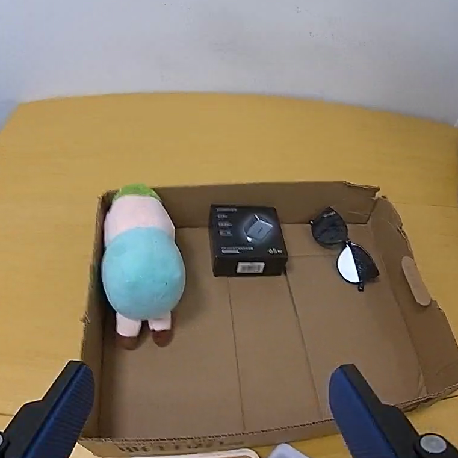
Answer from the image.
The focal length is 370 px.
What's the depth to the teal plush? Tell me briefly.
Along the camera's viewing axis, the teal plush is 0.384 metres out.
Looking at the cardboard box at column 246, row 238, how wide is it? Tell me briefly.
In reality, the cardboard box at column 246, row 238 is 0.103 metres wide.
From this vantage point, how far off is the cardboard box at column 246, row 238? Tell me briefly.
Along the camera's viewing axis, the cardboard box at column 246, row 238 is 0.501 metres out.
